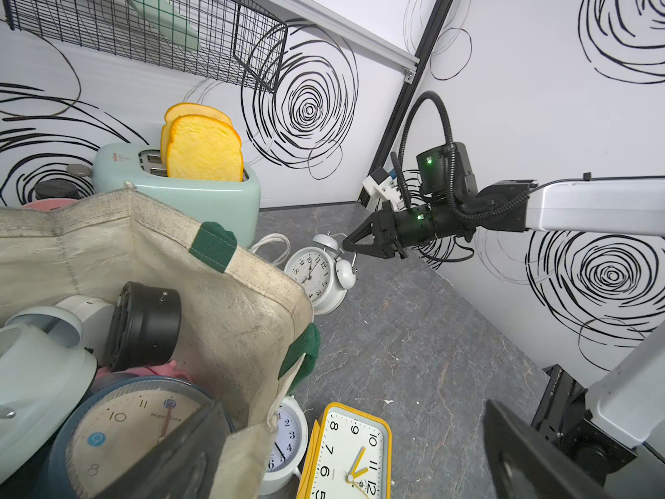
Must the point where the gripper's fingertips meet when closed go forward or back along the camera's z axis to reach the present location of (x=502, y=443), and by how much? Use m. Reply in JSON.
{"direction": "back", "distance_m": 0.017}

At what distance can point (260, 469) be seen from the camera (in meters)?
0.152

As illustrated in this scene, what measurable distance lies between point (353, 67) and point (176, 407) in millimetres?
740

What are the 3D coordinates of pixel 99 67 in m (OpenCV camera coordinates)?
(-0.359, -0.263, 0.464)

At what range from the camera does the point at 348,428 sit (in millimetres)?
368

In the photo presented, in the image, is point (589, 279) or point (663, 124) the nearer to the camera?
point (663, 124)

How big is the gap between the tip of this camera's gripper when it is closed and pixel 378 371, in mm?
420

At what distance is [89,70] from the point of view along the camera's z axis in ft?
1.511

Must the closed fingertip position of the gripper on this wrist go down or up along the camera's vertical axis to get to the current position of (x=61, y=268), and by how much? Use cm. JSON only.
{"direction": "up", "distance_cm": 3.5}

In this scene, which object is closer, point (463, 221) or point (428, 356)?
point (463, 221)

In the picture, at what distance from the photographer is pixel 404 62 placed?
75.5cm

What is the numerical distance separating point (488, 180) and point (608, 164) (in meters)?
0.237

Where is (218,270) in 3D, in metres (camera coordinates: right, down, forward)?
(-0.115, 0.021, 0.293)

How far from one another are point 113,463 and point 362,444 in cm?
26.3

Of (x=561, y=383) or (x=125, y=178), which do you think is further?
(x=561, y=383)

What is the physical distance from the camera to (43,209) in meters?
0.384

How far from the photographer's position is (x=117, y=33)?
44.3 cm

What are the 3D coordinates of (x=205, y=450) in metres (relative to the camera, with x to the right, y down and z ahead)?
(-0.037, 0.056, 0.086)

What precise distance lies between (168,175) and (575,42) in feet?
2.666

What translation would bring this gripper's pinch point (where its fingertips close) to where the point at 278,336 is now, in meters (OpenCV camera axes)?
(-0.063, 0.034, 0.203)

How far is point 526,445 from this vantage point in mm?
67

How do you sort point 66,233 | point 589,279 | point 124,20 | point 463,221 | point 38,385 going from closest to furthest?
point 38,385 < point 66,233 < point 463,221 < point 124,20 < point 589,279

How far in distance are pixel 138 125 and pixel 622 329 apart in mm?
1033

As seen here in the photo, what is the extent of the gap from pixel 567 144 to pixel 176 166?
765 mm

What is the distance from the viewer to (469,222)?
371mm

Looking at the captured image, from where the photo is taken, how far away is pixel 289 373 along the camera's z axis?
20.8 centimetres

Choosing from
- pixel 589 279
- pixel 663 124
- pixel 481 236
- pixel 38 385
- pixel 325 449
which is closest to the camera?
pixel 38 385
